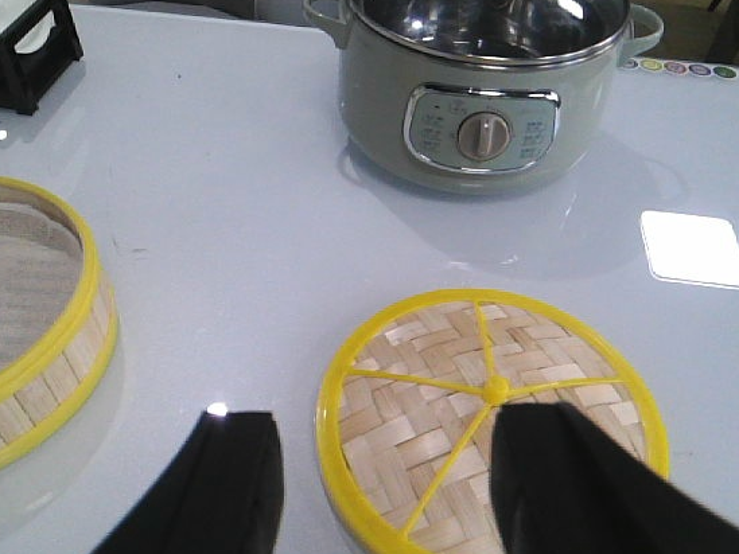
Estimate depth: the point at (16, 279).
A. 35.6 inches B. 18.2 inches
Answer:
B. 18.2 inches
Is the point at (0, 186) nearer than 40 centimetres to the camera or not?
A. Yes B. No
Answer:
B. No
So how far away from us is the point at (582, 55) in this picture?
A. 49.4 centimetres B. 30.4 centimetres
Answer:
A. 49.4 centimetres
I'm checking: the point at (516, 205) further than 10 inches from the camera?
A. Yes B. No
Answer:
A. Yes
